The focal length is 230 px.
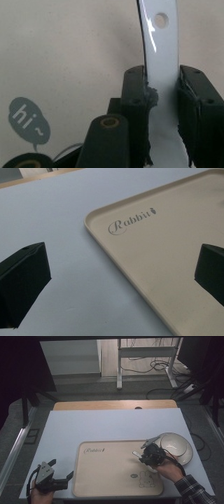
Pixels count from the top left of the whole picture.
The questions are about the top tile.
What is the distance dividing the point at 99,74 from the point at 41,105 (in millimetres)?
39

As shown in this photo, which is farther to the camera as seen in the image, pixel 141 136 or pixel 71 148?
pixel 71 148

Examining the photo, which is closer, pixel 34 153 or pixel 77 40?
pixel 34 153

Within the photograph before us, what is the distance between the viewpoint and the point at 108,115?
7.6cm

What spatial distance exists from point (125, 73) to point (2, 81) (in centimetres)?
8.7

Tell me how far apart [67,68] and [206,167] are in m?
0.10

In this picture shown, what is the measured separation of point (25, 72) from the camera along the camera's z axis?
0.15m

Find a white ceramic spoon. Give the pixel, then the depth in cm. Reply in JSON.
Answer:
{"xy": [158, 34], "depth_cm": 8.9}

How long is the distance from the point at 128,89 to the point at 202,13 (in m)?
0.09

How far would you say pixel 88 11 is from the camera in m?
0.15

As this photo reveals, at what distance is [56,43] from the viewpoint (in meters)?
0.15

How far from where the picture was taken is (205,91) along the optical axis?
0.261ft

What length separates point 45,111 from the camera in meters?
0.14

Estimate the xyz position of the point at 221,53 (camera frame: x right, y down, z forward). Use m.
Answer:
(0.066, -0.018, 0.133)

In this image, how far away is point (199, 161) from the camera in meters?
0.08

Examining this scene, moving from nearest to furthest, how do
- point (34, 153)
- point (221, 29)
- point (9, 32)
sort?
1. point (34, 153)
2. point (221, 29)
3. point (9, 32)

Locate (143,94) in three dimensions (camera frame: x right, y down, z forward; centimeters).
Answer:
(1.1, 0.4, 8.3)

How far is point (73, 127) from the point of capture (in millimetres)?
140
